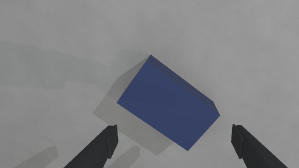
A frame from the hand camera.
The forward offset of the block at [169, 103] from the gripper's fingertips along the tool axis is 0.054 metres.
